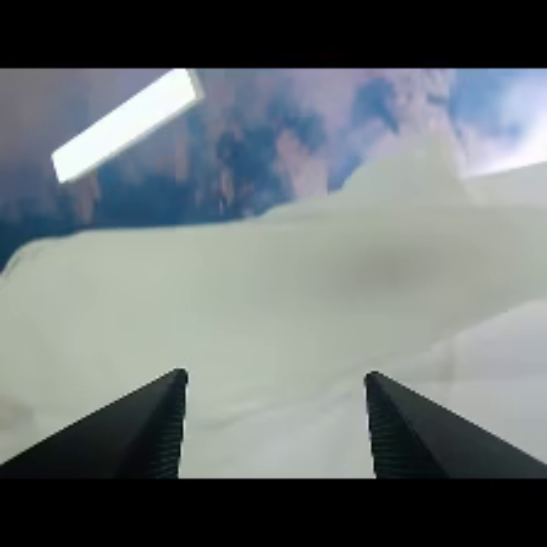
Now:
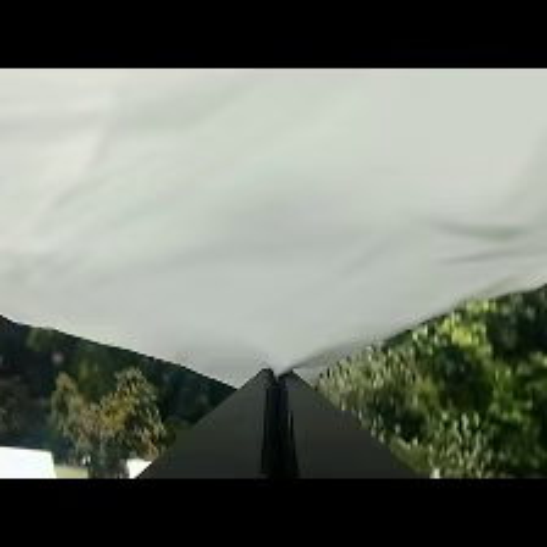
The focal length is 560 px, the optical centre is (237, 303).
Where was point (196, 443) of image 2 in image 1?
on the gripper
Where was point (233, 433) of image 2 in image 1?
on the gripper
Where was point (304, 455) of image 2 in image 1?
on the gripper
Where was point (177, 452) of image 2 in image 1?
on the gripper
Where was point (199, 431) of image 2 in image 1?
on the gripper
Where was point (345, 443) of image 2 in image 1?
on the gripper
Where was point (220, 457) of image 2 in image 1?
on the gripper
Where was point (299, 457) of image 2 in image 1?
on the gripper
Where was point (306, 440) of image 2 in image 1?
on the gripper
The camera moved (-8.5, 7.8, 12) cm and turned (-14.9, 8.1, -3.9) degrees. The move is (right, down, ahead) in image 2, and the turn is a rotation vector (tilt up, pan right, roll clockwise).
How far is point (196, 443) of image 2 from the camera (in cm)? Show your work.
In image 1: it moves with the camera, so can't triangulate
Estimated depth ≈ 11.6 cm
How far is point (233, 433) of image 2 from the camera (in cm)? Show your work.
In image 1: it moves with the camera, so can't triangulate
Estimated depth ≈ 12.0 cm
